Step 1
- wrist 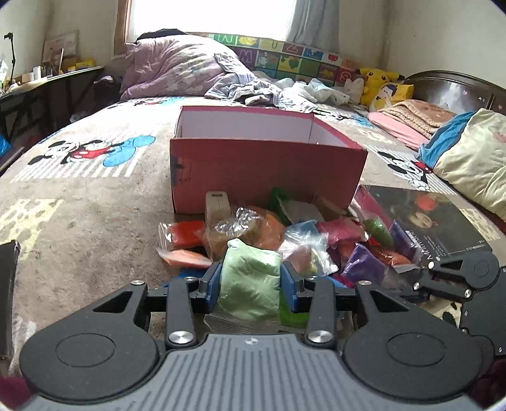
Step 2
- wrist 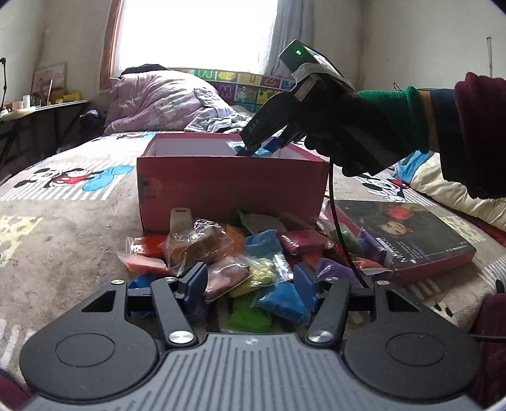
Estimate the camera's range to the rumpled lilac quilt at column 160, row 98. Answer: 1163 mm from the camera.
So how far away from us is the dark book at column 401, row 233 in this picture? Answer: It's about 336 mm away.
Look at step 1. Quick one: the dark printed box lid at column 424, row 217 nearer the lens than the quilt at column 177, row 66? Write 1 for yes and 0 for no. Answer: 1
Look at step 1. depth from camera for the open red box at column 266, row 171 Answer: Looks like 300 mm.
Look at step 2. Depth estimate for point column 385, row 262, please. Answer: Approximately 264 mm.
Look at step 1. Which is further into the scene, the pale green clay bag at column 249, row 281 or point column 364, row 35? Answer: Point column 364, row 35 sits farther back.
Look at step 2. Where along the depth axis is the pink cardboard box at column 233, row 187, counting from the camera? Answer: It's roughly 317 mm from the lens.
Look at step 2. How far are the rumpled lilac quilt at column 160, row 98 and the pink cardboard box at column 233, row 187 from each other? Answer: Somewhere around 1145 mm.
